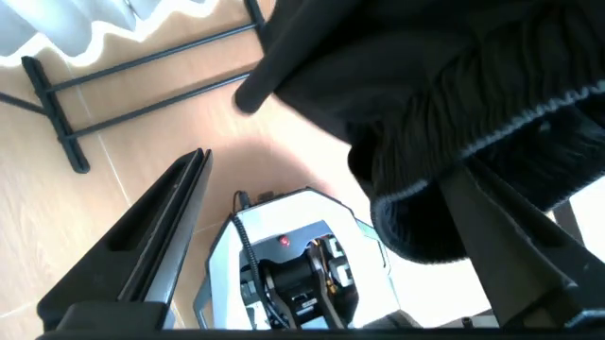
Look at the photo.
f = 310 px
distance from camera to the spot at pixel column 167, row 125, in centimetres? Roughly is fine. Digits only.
110

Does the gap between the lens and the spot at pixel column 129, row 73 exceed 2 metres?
No.

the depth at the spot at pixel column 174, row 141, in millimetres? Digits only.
1098

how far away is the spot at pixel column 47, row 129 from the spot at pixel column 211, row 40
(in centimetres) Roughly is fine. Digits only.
63

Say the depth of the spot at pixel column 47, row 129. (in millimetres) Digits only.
1017

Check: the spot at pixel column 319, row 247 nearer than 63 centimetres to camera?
No.

